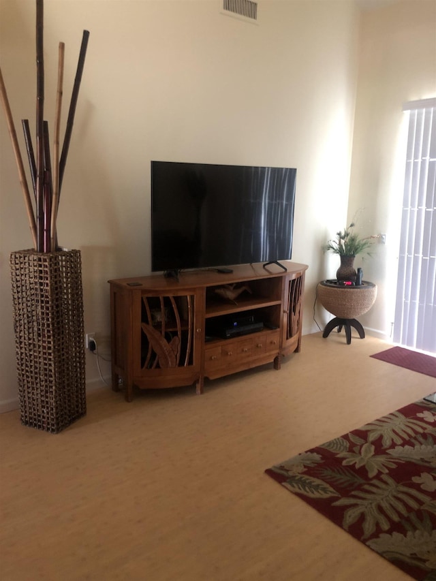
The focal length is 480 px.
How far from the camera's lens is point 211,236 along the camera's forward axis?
10.6 ft

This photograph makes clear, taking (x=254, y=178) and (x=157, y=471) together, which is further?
(x=254, y=178)

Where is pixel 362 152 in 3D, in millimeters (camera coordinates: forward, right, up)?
(4477, 1348, 1287)

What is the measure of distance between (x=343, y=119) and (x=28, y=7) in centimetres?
283

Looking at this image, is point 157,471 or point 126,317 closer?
point 157,471

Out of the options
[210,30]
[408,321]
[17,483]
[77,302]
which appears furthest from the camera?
[408,321]

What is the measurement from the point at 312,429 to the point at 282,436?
194 millimetres

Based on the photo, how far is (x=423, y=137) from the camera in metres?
3.95

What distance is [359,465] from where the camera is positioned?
234 cm

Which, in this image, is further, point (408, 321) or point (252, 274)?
point (408, 321)

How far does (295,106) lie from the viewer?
397cm

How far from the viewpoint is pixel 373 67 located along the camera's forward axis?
432 centimetres

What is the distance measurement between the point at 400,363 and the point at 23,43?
3.37 m

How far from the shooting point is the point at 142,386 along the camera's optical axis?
2975 mm

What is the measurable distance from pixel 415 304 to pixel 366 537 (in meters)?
2.67

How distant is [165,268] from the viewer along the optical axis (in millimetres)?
3041

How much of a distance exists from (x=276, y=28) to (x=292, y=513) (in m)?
3.38

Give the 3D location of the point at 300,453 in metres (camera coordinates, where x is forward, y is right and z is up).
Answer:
(2.43, 0.42, -0.83)

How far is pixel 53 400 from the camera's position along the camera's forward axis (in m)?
2.54

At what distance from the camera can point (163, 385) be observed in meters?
3.00

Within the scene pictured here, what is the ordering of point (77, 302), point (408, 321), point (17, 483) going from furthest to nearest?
point (408, 321), point (77, 302), point (17, 483)

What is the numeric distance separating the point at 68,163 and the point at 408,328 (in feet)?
10.2

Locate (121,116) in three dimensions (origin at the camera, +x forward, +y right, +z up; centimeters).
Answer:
(299, -60, 108)
